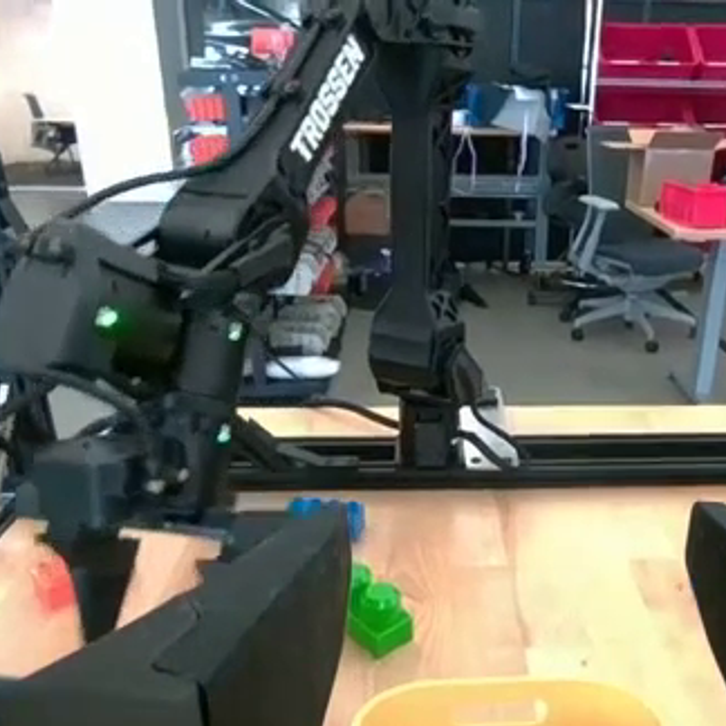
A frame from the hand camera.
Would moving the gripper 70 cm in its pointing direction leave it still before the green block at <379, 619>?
No.
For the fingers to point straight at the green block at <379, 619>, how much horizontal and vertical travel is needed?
Left by 5.6 cm, then down by 23.7 cm.
